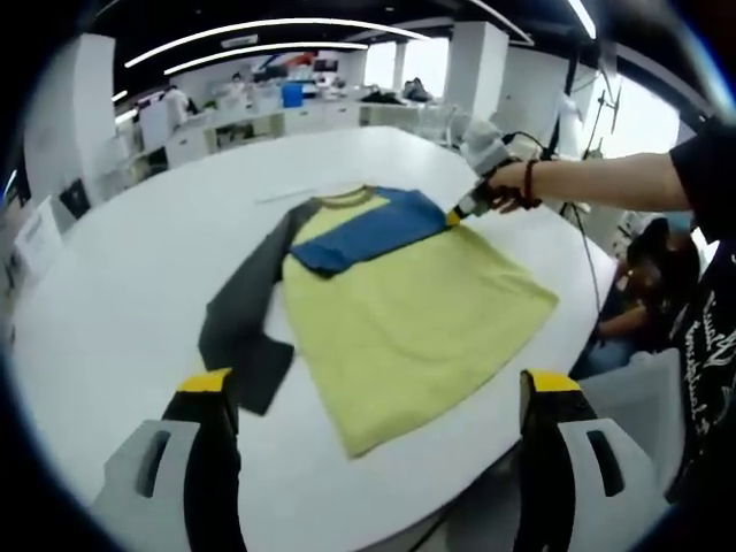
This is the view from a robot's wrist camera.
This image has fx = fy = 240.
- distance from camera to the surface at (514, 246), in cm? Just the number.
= 41.9
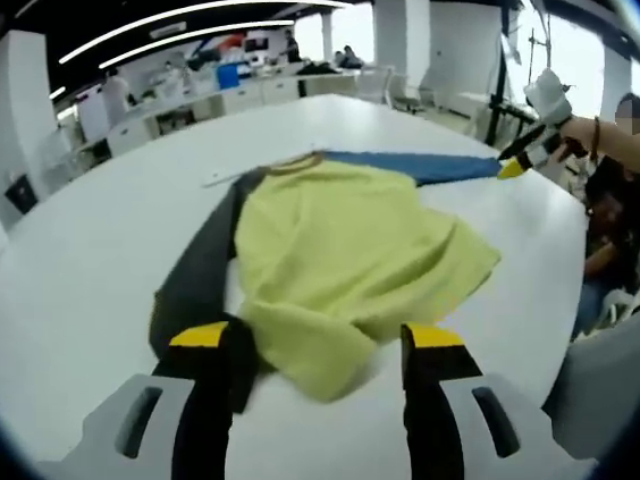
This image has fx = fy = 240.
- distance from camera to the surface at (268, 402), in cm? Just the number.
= 15.6
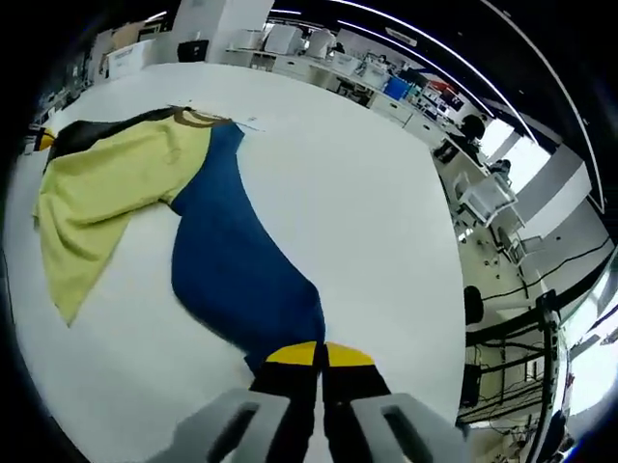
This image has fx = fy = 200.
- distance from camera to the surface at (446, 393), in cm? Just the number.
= 16.9
